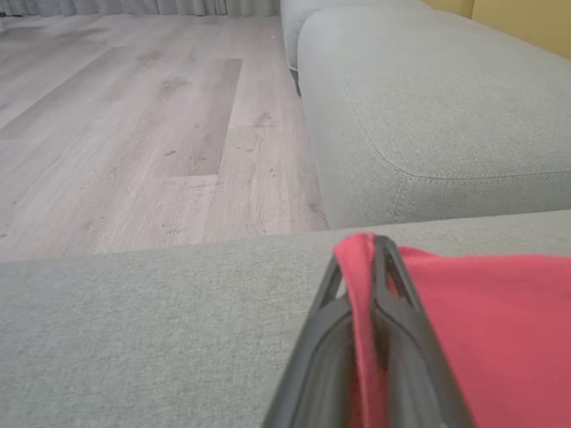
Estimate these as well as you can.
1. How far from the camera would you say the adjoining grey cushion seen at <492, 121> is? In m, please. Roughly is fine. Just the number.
0.46
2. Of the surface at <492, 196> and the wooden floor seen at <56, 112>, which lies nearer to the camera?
surface at <492, 196>
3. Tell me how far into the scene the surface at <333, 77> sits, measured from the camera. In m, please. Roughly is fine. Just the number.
0.73
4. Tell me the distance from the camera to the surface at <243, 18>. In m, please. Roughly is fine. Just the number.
3.08
